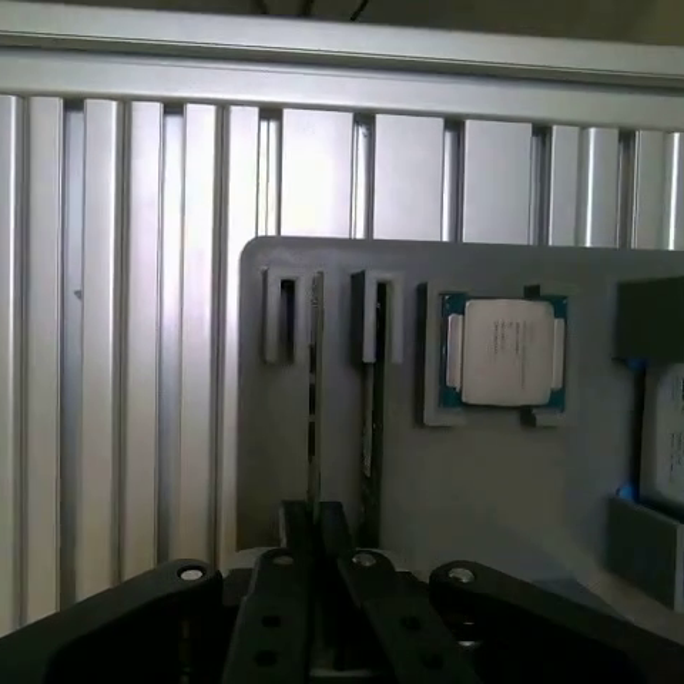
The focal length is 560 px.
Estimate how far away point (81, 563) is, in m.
0.231
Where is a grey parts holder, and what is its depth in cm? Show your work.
Location: (499, 490)
Edge pixels: (240, 402), (633, 417)
Apparent span = sqrt((633 - 240)^2 + (417 - 402)^2) = 393 px
True span ≈ 17.1 cm
Distance from the camera = focal length * true span / apparent span = 560 * 17.1 / 393 = 24.4 cm
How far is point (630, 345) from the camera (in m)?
0.231
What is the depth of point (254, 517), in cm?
22.9
